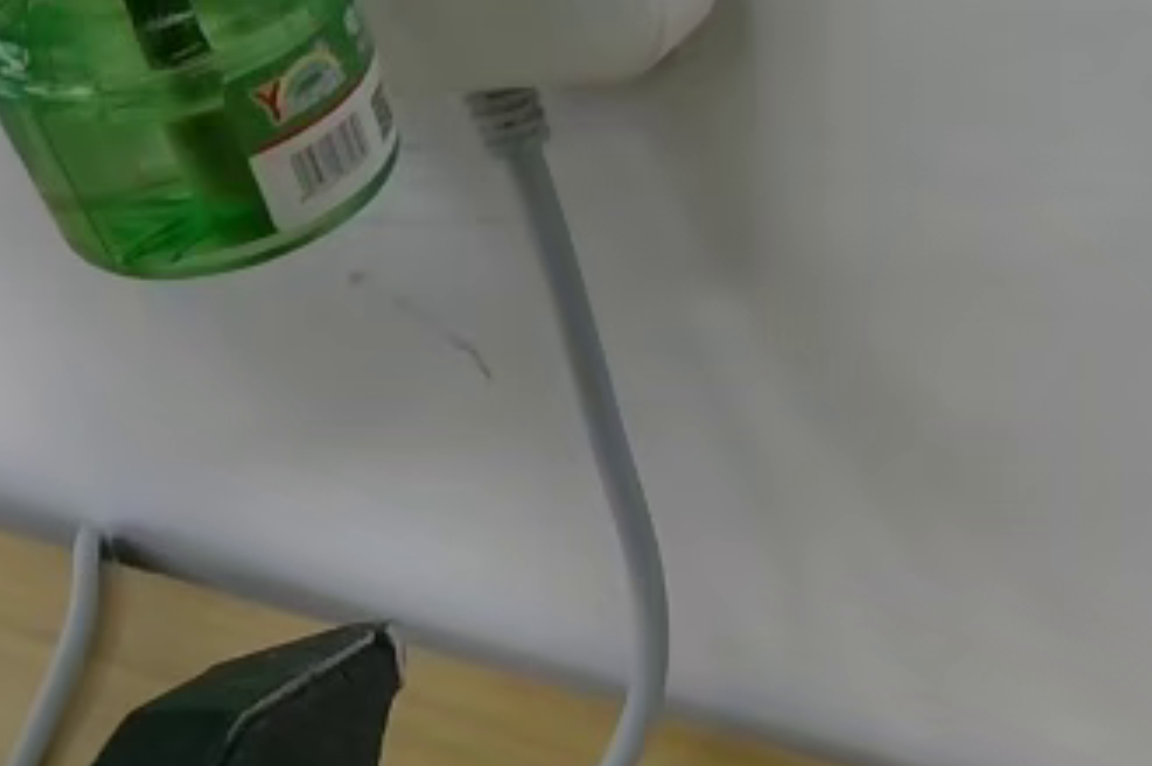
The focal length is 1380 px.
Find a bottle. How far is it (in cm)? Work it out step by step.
Pixel: (190, 106)
Endpoints: (21, 155), (374, 52)
Apparent size = √((374 - 21)² + (155 - 52)²) = 368 px
Real size ≈ 4.0 cm
Depth = focal length · real size / apparent size = 1380 · 4.0 / 368 = 15.0 cm
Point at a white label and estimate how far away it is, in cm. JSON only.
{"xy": [341, 152], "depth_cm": 16.0}
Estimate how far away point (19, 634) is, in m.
0.42
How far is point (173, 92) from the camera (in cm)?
14.2
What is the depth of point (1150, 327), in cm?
23.4
